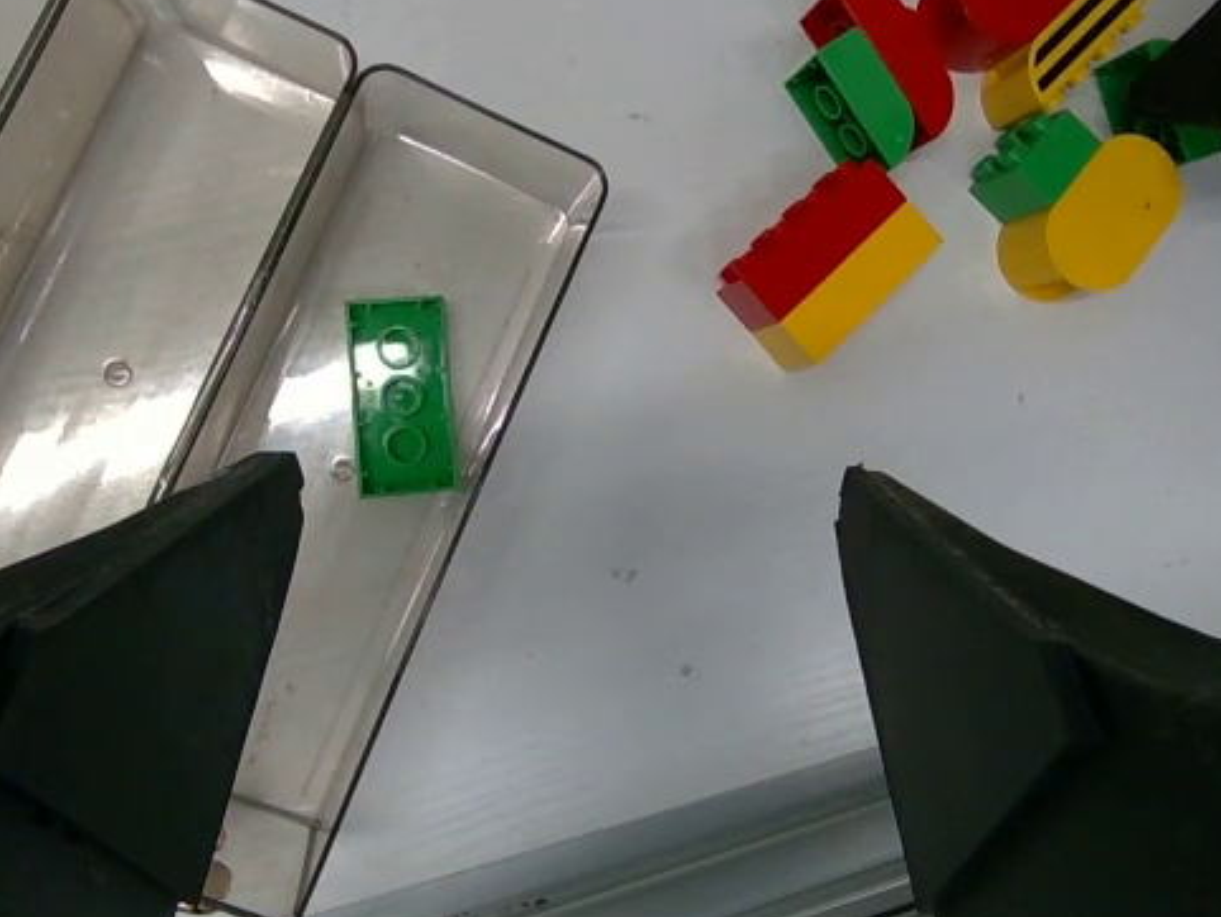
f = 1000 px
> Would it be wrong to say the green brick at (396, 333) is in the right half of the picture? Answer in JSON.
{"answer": "yes"}
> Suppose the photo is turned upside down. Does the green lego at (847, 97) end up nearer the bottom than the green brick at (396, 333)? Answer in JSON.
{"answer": "yes"}
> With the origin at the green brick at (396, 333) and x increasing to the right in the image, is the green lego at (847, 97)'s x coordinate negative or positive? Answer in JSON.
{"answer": "positive"}
